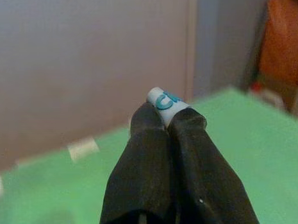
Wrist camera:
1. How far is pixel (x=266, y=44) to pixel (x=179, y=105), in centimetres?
103.3 cm.
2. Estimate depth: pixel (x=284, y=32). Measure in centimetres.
90.8 cm.
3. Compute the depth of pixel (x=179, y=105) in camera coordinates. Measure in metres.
0.095 m.
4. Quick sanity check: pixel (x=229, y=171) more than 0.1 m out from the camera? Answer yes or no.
No.
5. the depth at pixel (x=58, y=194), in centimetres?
36.3 cm.
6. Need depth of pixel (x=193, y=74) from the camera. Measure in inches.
40.0 in.
